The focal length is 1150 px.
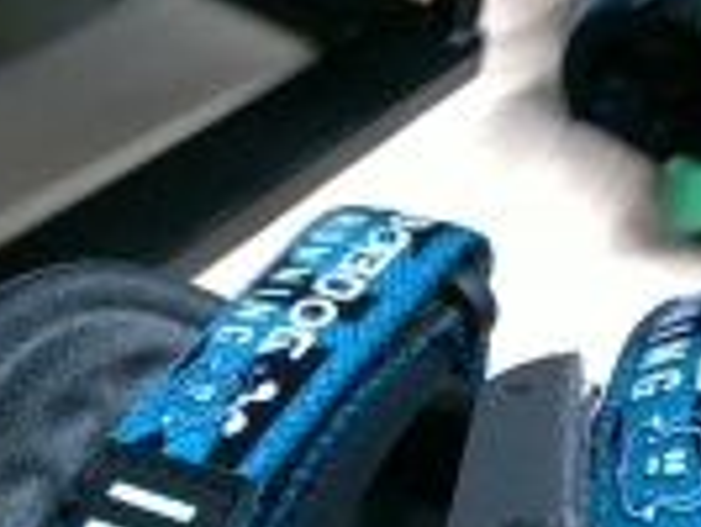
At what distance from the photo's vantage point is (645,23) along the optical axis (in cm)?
34.0

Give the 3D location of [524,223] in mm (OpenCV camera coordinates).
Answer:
(50, -12, 328)

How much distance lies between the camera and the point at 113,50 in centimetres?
36.2

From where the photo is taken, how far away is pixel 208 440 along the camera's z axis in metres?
0.105

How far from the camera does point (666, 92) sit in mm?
359

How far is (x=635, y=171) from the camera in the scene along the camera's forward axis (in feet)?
1.179

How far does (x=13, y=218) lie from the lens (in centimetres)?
29.7

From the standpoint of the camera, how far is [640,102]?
366 millimetres

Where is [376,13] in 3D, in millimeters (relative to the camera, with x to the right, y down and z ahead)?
(11, -81, 388)

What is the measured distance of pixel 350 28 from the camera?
38.1cm

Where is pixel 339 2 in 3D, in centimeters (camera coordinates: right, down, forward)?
(-0.1, -8.4, 39.0)

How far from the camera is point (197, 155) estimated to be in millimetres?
310
